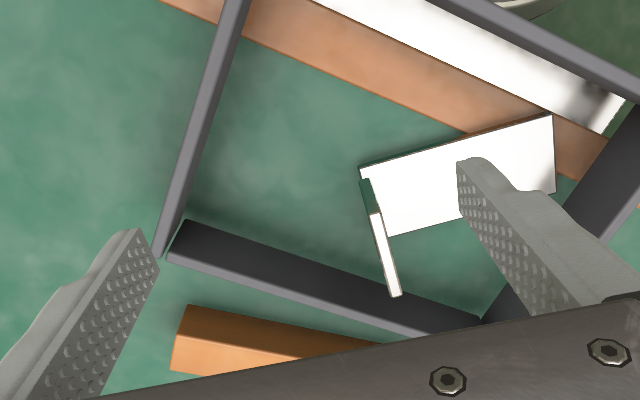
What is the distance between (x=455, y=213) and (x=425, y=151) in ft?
0.176

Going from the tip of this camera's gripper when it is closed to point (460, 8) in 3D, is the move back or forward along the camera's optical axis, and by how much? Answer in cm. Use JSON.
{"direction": "forward", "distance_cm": 5.9}

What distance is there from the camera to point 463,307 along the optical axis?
35.2cm

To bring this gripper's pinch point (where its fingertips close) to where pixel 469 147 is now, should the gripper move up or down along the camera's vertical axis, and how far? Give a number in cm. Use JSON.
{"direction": "up", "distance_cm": 4.1}

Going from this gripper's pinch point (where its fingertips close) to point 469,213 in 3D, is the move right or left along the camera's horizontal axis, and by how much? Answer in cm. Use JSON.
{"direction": "right", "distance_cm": 5.5}

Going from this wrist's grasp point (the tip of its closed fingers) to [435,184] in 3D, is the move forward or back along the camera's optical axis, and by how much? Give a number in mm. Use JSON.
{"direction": "forward", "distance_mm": 141}

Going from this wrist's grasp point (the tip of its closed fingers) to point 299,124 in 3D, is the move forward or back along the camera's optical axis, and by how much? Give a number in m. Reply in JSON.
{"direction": "forward", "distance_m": 0.129}

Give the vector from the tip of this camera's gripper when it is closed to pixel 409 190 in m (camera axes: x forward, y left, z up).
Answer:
(0.143, -0.068, 0.013)

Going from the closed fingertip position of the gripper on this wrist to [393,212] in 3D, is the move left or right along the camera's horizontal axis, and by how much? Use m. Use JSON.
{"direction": "right", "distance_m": 0.059}

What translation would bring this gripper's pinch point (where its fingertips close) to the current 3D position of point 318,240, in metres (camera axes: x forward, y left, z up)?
(0.167, -0.006, -0.024)

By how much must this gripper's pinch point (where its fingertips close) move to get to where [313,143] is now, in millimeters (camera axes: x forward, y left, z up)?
(135, -3, 44)

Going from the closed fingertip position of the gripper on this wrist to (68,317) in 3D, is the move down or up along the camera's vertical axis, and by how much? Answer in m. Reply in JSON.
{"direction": "down", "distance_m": 0.024}

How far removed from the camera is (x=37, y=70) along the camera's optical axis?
0.261 m

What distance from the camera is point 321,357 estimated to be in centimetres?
6.4

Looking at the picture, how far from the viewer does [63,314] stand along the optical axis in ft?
0.364

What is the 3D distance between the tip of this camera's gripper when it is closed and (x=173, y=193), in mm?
116

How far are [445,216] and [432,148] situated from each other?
0.174 feet

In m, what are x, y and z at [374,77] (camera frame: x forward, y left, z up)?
(0.269, -0.034, 0.077)

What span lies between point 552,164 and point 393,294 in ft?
0.470

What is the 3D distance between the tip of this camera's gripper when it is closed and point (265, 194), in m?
0.153
